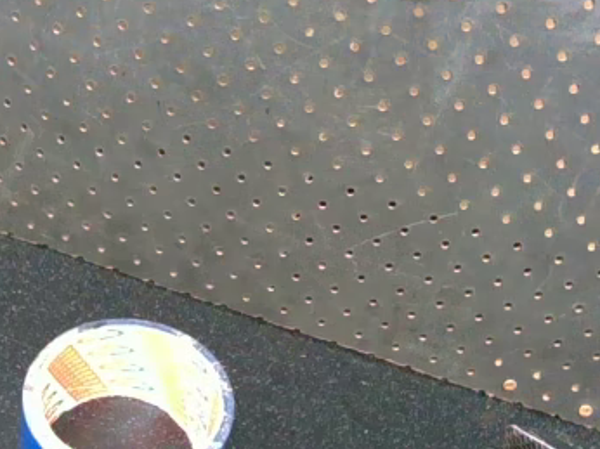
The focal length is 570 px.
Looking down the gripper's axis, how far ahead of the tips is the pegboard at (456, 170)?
Estimated 23.5 centimetres.

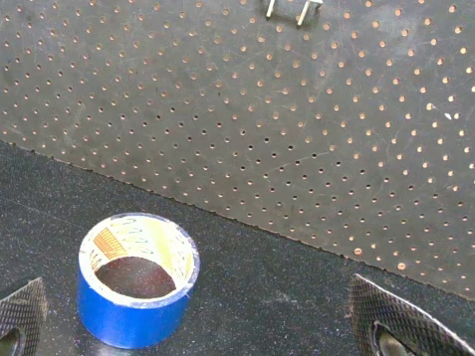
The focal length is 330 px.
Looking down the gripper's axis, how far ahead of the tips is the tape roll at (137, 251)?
Estimated 15.7 centimetres.

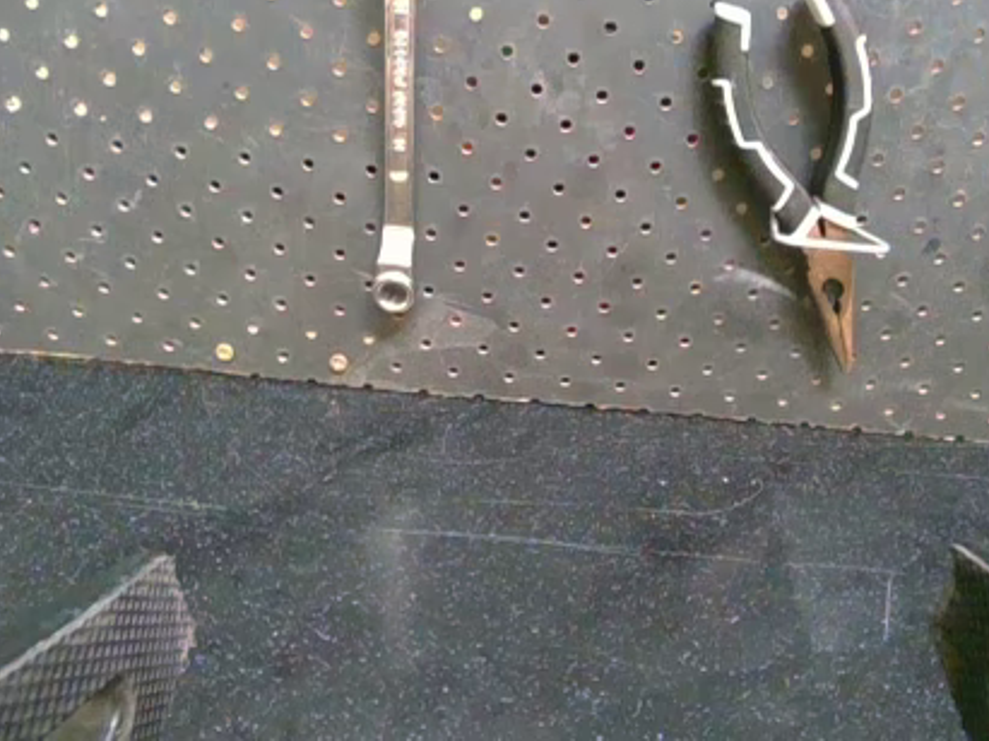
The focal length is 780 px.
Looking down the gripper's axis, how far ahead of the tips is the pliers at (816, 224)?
Estimated 22.9 centimetres.

